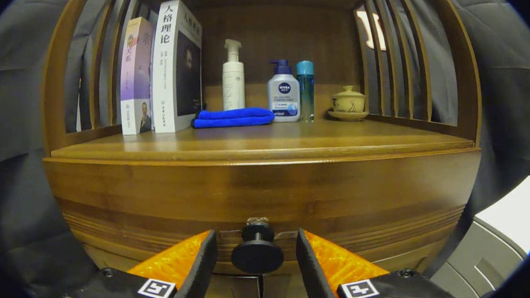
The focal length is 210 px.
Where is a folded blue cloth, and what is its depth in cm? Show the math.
Pixel: (233, 117)
Endpoints: (193, 120), (274, 115)
Apparent span = √((274 − 193)² + (120 − 115)²) = 81 px
Real span ≈ 13.2 cm
Depth = focal length × real span ÷ apparent span = 210 × 13.2 ÷ 81 = 34.2 cm
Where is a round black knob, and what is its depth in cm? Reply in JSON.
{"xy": [257, 250], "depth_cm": 11.4}
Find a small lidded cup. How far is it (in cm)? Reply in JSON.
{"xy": [348, 101], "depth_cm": 37.9}
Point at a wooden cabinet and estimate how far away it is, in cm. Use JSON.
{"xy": [257, 194], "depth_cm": 15.1}
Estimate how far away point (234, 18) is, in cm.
43.0
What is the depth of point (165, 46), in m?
0.263
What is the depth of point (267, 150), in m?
0.154
